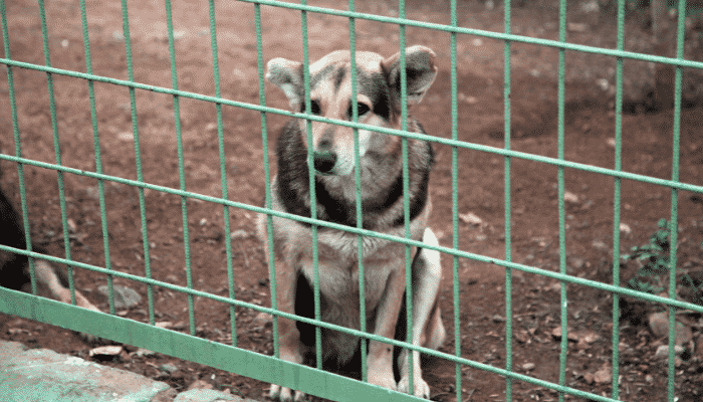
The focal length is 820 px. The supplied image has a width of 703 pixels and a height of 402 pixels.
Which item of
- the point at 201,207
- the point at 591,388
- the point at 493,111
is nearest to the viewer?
the point at 591,388

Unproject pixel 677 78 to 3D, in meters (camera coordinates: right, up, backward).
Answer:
(0.78, 0.29, -1.97)

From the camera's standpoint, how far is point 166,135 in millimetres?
5648

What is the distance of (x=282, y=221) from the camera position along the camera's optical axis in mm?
3309

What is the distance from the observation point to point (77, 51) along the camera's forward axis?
668cm

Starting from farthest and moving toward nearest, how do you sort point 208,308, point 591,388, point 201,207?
point 201,207 → point 208,308 → point 591,388

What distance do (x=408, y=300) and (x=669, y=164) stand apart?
332 centimetres

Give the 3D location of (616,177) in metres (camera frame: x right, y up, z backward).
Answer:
(0.69, 0.06, -2.13)

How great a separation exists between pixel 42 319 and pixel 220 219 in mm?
1767

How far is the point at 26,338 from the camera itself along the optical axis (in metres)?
3.61

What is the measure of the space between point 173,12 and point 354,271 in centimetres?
486

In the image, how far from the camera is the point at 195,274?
4309 mm

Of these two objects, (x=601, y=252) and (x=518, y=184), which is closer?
(x=601, y=252)

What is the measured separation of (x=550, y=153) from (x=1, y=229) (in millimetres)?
3473

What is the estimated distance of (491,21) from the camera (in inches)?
314

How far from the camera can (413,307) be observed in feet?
11.6

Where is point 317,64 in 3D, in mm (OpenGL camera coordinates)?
(-139, 562, -3387)

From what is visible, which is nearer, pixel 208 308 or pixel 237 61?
pixel 208 308

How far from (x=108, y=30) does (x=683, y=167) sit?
16.0 ft

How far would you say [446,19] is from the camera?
7895 mm

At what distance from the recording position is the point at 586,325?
12.6 ft

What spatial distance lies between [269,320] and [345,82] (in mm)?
1307

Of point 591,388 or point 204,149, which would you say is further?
point 204,149
